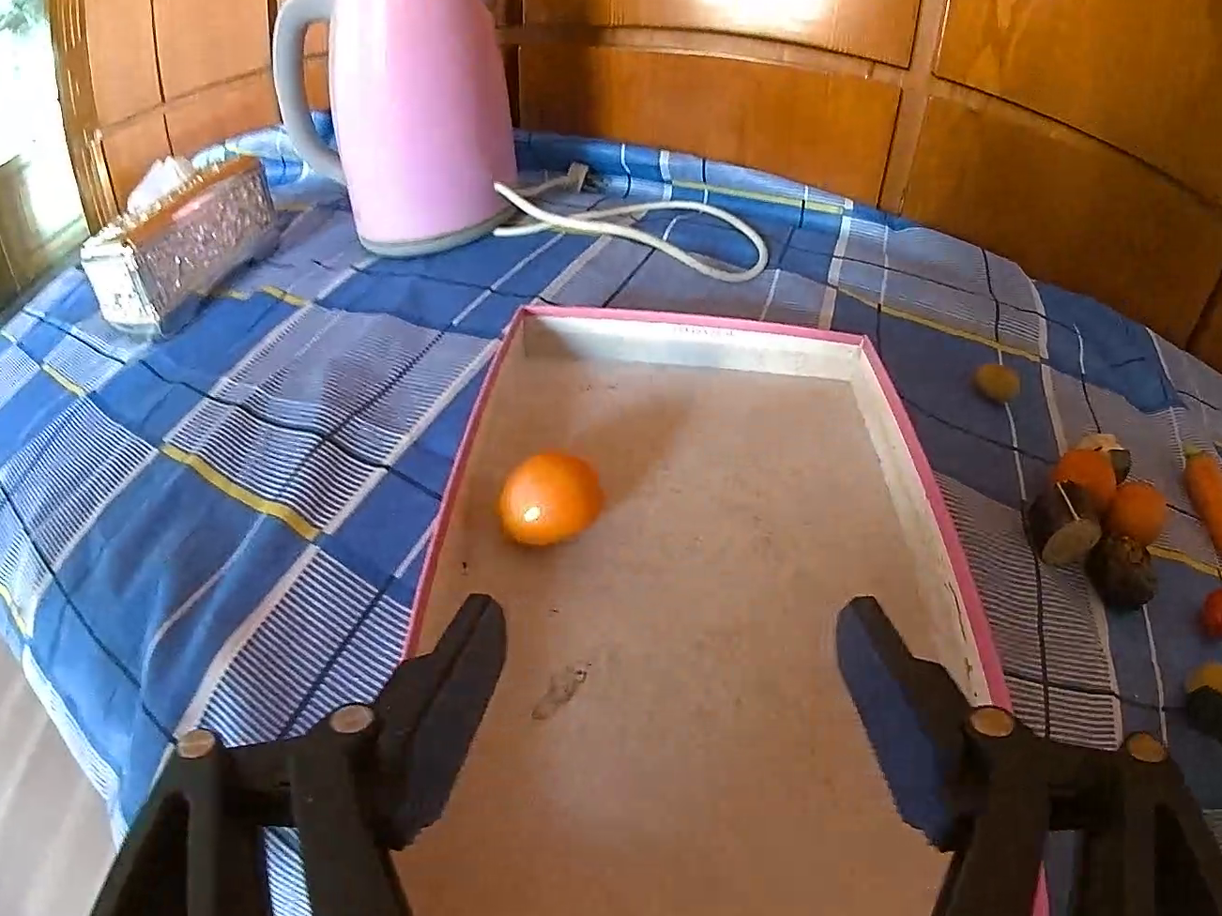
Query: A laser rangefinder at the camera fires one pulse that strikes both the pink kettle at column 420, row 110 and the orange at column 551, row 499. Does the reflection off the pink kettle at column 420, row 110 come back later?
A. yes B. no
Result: A
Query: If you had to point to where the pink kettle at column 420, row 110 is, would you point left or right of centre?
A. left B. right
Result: A
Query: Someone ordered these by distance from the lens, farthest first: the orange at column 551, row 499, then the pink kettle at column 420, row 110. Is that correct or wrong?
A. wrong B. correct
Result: A
